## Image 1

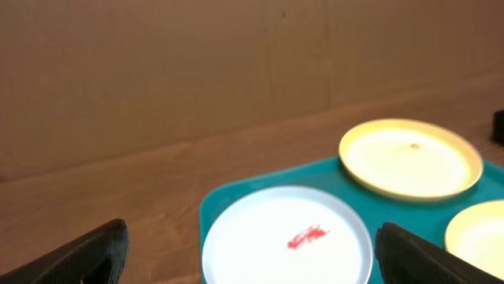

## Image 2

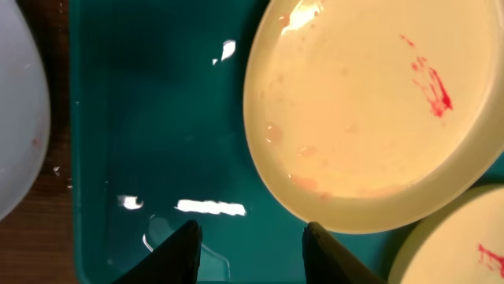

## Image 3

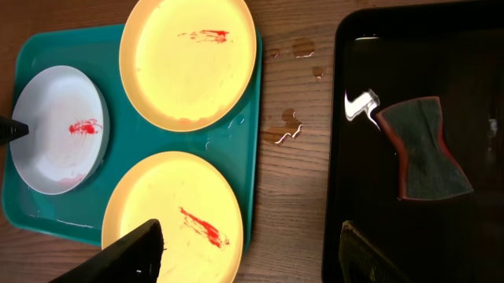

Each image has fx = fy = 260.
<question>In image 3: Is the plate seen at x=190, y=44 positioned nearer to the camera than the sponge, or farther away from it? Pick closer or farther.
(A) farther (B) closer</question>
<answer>(A) farther</answer>
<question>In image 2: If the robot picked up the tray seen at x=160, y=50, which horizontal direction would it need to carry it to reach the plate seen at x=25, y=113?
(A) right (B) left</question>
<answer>(B) left</answer>
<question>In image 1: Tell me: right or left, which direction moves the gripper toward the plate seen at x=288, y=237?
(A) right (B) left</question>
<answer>(A) right</answer>
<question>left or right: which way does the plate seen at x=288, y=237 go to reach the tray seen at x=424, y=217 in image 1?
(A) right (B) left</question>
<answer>(A) right</answer>
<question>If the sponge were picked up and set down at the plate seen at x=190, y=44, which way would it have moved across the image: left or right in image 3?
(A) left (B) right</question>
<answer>(A) left</answer>
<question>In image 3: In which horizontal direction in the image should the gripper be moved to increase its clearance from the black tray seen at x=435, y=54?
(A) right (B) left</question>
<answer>(B) left</answer>
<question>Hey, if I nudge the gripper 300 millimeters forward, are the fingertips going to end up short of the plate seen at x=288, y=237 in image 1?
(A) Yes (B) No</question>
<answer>(B) No</answer>
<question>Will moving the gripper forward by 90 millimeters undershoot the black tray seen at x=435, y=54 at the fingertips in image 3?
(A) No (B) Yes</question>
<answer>(B) Yes</answer>
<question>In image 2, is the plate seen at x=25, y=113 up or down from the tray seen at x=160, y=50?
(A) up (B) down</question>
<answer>(B) down</answer>
